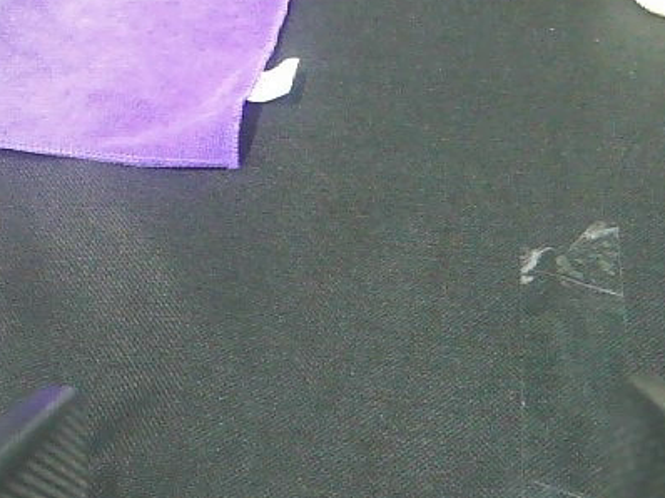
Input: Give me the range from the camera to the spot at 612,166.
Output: 0.400 m
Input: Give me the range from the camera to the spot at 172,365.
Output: 0.363 m
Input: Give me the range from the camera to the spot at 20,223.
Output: 0.411 m
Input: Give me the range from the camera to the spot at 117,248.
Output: 0.399 m
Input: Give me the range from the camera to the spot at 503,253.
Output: 0.380 m
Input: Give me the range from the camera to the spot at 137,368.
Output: 0.364 m
